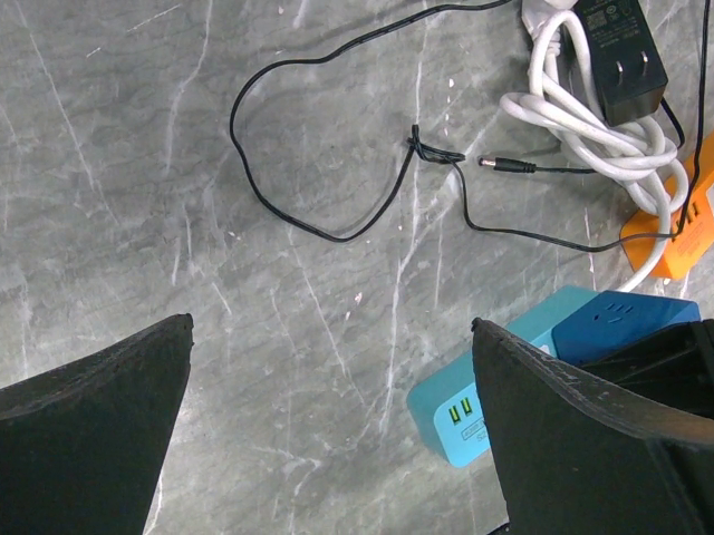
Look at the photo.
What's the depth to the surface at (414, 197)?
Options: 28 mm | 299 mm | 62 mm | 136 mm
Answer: 299 mm
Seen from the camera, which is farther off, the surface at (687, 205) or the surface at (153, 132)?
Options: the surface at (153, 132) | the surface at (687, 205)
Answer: the surface at (687, 205)
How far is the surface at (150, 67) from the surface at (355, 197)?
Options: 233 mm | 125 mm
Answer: 125 mm
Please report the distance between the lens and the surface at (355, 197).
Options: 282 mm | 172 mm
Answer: 282 mm
